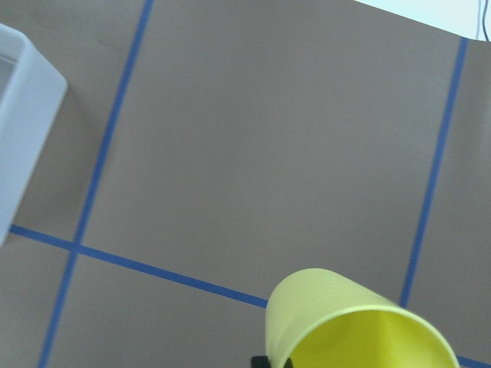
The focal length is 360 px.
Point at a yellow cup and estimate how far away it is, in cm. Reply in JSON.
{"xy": [334, 339], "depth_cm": 22.1}
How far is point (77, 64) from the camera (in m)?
0.44
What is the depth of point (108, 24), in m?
0.44
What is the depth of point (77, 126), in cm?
43.5
